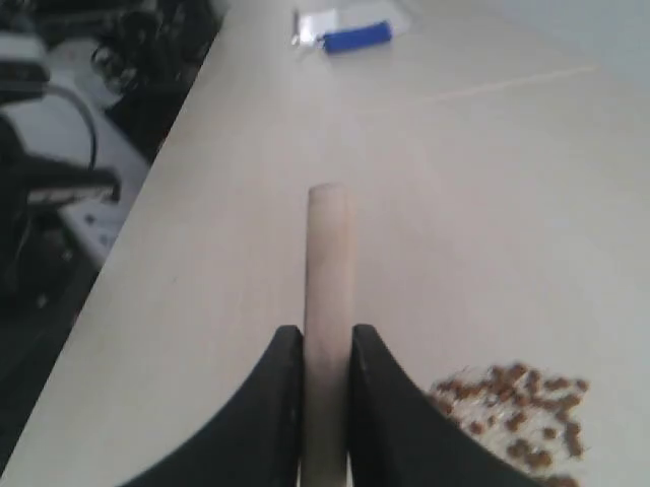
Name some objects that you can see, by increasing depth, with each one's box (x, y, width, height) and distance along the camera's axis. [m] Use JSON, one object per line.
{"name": "small brown piece", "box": [542, 427, 16, 13], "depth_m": 0.312}
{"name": "small brown piece", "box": [566, 422, 15, 14], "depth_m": 0.313}
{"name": "small brown piece", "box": [514, 394, 16, 14], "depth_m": 0.334}
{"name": "small brown piece", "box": [455, 387, 16, 13], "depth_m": 0.346}
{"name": "small brown piece", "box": [508, 362, 20, 19], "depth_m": 0.353}
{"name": "blue object", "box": [322, 21, 70, 33], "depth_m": 1.108}

